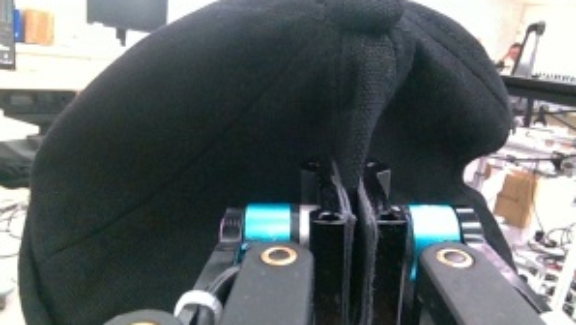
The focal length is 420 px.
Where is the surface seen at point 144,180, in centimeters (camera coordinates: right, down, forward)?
(-4.1, 0.5, 12.1)

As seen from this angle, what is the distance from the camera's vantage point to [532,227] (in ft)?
10.026

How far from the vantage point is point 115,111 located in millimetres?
116

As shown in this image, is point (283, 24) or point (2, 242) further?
point (2, 242)

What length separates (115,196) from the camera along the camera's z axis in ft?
0.404

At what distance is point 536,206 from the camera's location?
10.125 feet

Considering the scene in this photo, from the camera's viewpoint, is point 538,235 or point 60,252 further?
point 538,235

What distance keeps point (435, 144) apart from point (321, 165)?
4.8 cm

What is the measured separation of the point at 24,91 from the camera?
7.678 feet

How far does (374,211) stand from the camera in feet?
0.289

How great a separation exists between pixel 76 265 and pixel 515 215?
3.503m

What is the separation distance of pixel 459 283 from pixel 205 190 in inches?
3.03

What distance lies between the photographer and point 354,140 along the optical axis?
10.0 cm

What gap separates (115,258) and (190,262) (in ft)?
0.075

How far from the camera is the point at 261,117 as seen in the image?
0.373 feet

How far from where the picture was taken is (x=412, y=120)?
0.418 feet

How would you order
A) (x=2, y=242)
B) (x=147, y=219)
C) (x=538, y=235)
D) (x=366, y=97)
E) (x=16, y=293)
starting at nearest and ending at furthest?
(x=366, y=97)
(x=147, y=219)
(x=16, y=293)
(x=2, y=242)
(x=538, y=235)

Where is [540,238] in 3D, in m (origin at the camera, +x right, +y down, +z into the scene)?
(1.721, 0.521, 2.788)

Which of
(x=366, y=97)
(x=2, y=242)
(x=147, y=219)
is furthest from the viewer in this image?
(x=2, y=242)

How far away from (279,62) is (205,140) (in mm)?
29

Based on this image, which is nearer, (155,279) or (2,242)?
(155,279)

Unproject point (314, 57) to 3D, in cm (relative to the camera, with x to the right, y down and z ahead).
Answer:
(0.7, -2.6, 10.6)

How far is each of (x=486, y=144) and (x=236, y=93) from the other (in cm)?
8.0
